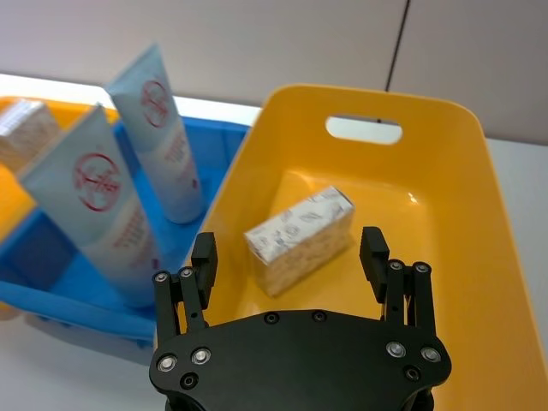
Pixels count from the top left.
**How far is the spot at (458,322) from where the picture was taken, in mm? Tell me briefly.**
The distance from the camera to the spot at (458,322) is 260 millimeters.

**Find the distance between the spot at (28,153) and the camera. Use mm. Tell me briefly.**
In this image, the depth of the spot at (28,153) is roughly 331 millimeters.

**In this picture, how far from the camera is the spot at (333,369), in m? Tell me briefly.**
The spot at (333,369) has a depth from the camera of 0.101 meters.

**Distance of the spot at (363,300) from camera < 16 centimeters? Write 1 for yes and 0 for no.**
0

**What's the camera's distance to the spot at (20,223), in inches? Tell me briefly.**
The z-distance from the camera to the spot at (20,223) is 11.2 inches.

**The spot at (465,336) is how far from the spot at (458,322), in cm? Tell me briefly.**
Going straight from the spot at (458,322) to the spot at (465,336) covers 1.6 centimeters.

